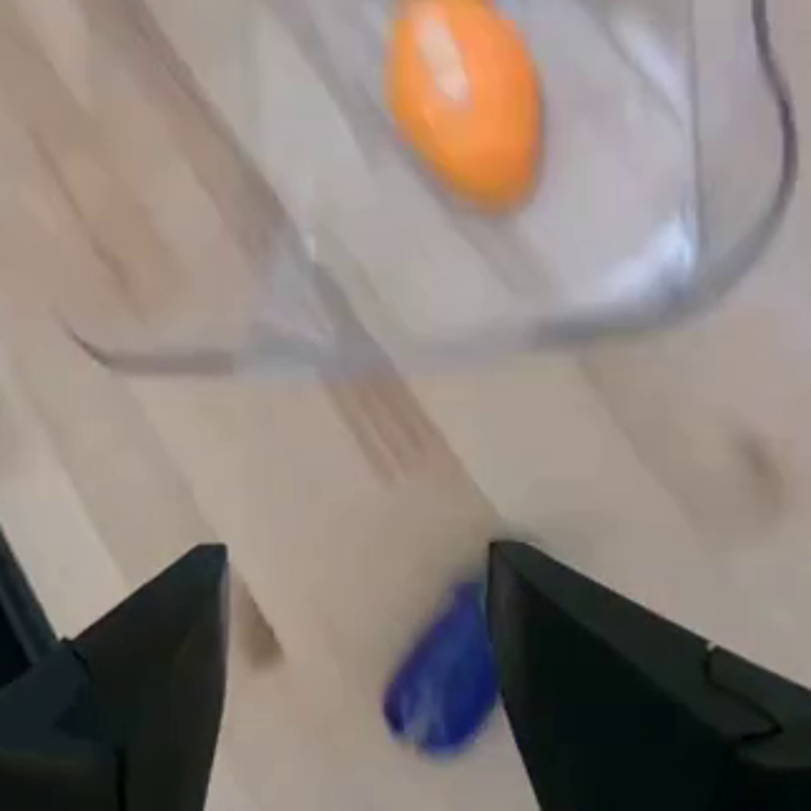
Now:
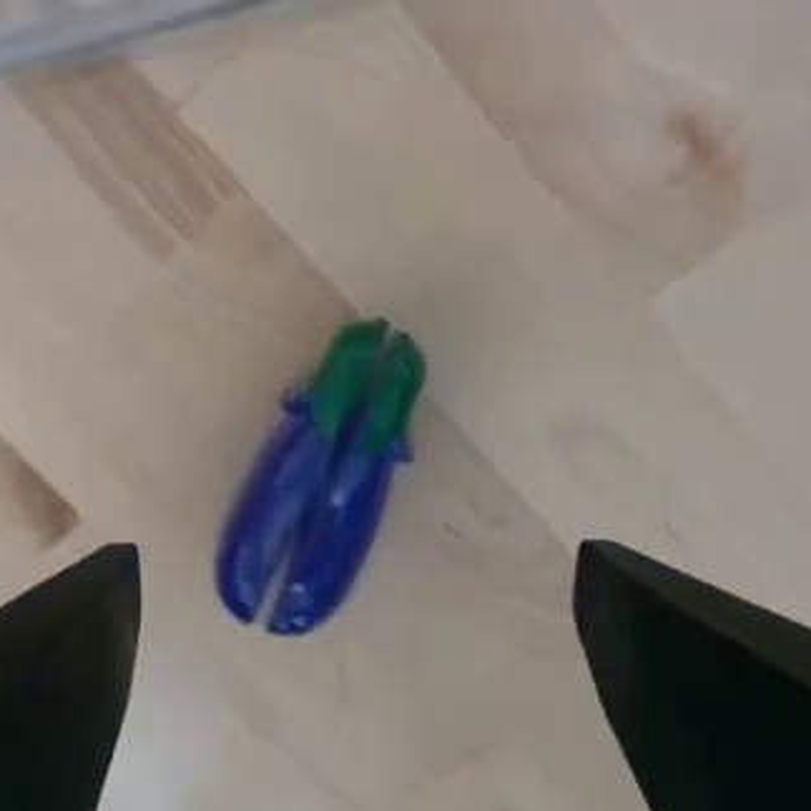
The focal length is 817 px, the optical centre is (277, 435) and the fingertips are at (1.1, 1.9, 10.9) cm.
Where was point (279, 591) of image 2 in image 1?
[427, 726]
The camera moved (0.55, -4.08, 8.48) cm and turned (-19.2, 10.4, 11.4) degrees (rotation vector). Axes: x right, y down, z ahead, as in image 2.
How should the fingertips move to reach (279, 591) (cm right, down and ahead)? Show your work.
Match in image 1: (427, 726)
Lens distortion: small
Without the rotation = (427, 726) rotated by (19.2, -10.4, -11.4) degrees = (297, 421)
Parallax in y = 421 − 591 = -170 px
Pixels from centre = 421 − 435 = -14 px
Depth = (focal length × move down − pixels from centre × move ahead) ÷ parallax = (817 × (-4.08) − (-14) × 8.48) ÷ (-170) = (-3333.36 − (-118.72)) ÷ (-170) = -3214.64 ÷ (-170) = 18.9 cm
Right of the camera = (x − centre x) × depth ÷ focal length = (279 − 277) × 18.9 ÷ 817 = 0.0 cm
Down from the camera = (y − centre y) × depth ÷ focal length = (591 − 435) × 18.9 ÷ 817 = 3.6 cm
Offset = (right, down, depth) − fingertips = (0.0, 3.6, 18.9) − (1.1, 1.9, 10.9) = (-1.1, 1.7, 8.0) cm
If I closed now, would that point be between the fingertips? no
